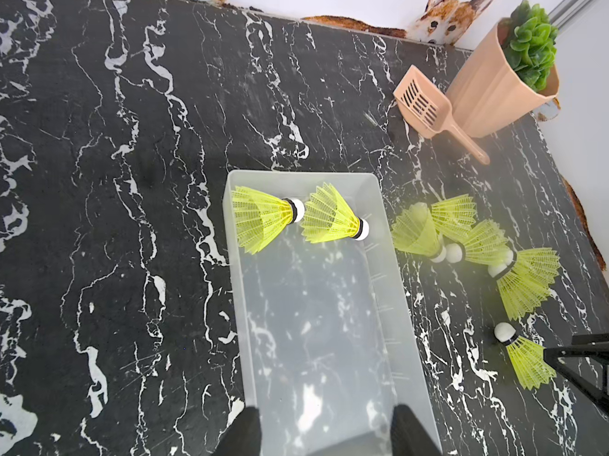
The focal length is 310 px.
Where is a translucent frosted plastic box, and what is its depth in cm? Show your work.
Position in the image: (330, 360)
Edges: (240, 353), (413, 332)
Apparent size = sqrt((413 - 240)**2 + (353 - 332)**2) = 174 px
True size ~ 17.7 cm
Distance = focal length * true size / apparent size = 310 * 17.7 / 174 = 31.5 cm
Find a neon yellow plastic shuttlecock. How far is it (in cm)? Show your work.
Position in the image: (535, 372)
Edges: (510, 359), (539, 344)
Apparent size = sqrt((539 - 510)**2 + (359 - 344)**2) = 33 px
True size ~ 4.2 cm
Distance = focal length * true size / apparent size = 310 * 4.2 / 33 = 39.5 cm
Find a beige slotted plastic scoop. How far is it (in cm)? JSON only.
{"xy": [425, 104], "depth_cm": 52.4}
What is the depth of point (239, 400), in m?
0.289
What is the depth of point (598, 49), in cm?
60.1
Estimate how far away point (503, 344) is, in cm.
42.9
